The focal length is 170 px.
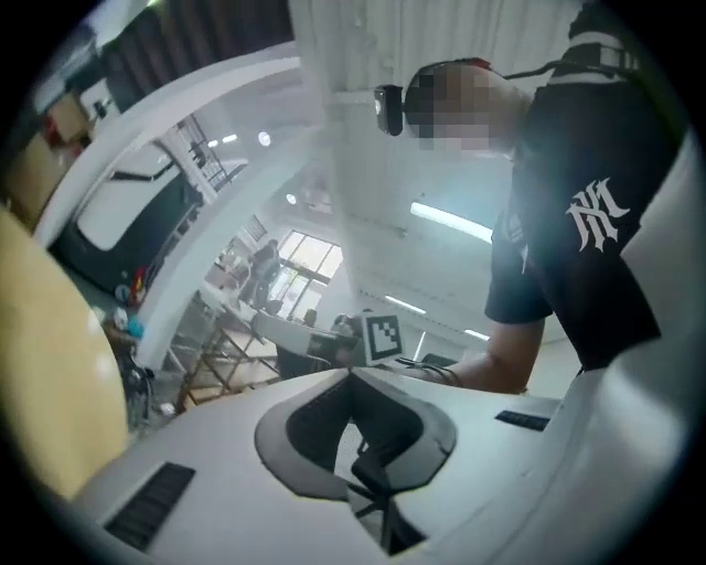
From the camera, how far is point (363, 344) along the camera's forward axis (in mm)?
192

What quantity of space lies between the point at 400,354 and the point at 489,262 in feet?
9.323

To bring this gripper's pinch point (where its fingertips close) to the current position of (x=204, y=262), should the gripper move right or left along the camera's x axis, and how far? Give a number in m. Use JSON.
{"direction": "left", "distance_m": 0.983}

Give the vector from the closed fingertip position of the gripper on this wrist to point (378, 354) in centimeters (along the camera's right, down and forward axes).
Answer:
(2.3, 3.5, 8.5)

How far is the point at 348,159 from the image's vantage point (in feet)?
6.125

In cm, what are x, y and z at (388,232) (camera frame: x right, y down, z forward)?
(60.5, -87.9, 275.5)

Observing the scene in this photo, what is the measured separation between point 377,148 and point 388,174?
35.2cm

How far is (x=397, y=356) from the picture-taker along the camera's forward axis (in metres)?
0.205

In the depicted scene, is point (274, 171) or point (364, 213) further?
point (364, 213)

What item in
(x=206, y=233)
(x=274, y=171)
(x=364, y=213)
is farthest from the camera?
(x=364, y=213)

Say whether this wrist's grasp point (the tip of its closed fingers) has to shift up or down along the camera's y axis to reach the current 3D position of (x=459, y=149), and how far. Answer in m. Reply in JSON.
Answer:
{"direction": "up", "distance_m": 1.367}

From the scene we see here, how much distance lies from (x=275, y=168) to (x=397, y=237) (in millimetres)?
2182

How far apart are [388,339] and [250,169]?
1540 millimetres

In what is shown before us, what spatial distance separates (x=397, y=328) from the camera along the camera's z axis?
222 mm

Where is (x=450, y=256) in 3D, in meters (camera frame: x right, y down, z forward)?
(1.605, -0.445, 2.513)

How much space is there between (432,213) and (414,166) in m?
0.593

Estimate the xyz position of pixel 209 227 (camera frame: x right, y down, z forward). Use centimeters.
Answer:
(-90.9, -35.0, 82.6)

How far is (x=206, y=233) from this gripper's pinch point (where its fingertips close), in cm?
123.0

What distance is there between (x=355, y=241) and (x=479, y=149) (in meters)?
2.609

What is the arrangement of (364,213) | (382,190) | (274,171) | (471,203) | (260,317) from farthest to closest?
(364,213) > (382,190) > (471,203) > (274,171) > (260,317)

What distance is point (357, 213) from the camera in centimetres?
268.6

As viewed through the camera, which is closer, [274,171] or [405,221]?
[274,171]

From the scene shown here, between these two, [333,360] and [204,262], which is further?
[204,262]

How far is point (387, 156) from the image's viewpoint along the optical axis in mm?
1626

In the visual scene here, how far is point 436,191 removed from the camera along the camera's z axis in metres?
1.738

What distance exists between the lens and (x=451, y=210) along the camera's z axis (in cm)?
184.0

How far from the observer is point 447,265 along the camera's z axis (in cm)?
273.1
